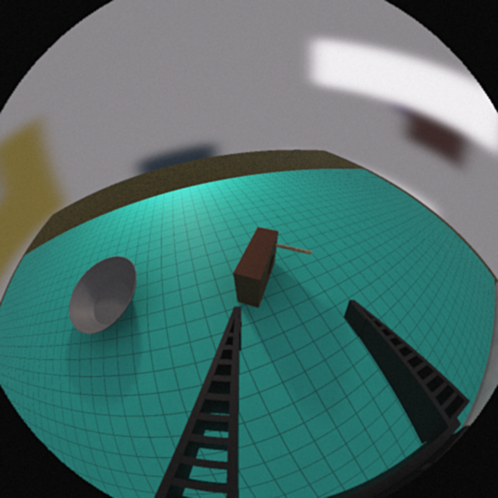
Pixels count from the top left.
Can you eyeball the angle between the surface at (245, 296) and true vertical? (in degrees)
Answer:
0
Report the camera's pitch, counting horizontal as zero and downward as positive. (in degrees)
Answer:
43
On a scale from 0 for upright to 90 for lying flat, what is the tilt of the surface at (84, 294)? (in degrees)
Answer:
42
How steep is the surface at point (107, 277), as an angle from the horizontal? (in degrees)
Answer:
45
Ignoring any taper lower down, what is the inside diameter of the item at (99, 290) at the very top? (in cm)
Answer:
15.9
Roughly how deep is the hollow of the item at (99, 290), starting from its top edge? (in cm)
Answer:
3.9
